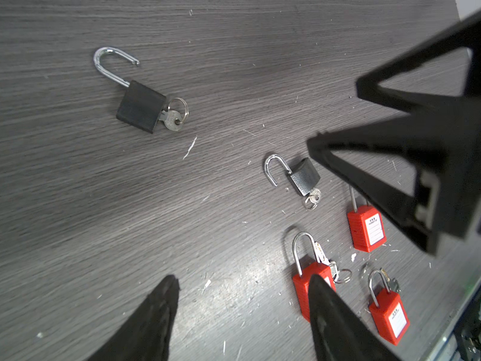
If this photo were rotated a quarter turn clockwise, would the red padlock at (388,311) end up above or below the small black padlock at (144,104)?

below

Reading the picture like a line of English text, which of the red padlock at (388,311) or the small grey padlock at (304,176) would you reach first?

the small grey padlock

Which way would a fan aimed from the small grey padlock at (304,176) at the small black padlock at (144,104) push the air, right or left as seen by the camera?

left

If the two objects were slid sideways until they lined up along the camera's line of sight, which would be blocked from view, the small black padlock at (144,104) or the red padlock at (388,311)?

the red padlock

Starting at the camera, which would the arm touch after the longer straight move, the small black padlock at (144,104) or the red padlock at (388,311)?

the red padlock

